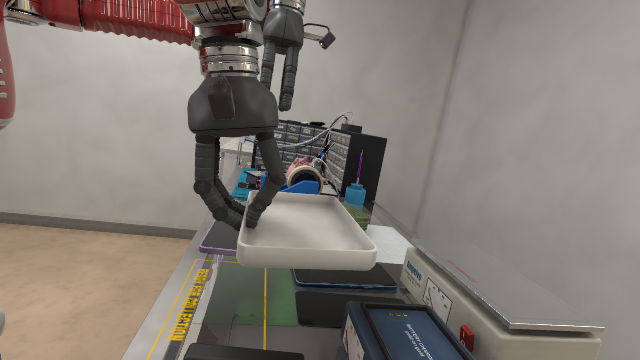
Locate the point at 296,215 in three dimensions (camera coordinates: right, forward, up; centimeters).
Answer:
(-3.2, 41.7, -4.9)

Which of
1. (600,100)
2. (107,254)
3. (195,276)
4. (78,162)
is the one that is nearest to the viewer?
(195,276)

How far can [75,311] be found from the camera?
146.9 cm

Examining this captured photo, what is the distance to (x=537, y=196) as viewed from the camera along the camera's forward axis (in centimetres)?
162.0

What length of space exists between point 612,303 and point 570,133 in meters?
0.772

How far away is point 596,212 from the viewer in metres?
1.331

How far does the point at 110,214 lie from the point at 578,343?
2.731 m

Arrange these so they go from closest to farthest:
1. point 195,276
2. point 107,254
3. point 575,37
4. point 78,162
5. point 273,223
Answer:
point 273,223, point 195,276, point 575,37, point 107,254, point 78,162

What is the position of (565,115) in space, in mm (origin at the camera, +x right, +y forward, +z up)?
(1230, 1527, 323)

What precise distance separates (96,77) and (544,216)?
2897 millimetres

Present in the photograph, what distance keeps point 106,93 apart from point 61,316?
4.808 ft

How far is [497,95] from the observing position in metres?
2.002

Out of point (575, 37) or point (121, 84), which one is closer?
point (575, 37)

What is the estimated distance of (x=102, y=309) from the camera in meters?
1.513

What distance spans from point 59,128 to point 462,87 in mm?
2970

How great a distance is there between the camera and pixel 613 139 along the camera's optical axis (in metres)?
1.303

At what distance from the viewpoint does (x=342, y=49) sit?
92.22 inches

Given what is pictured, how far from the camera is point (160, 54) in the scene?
2.145 meters

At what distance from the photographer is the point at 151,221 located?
2.373 meters

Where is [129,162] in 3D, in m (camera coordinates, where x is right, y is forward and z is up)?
(-1.411, 2.258, 0.130)

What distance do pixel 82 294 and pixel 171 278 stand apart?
5.467ft

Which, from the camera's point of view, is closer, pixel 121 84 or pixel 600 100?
pixel 600 100

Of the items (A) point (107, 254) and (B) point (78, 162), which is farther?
(B) point (78, 162)
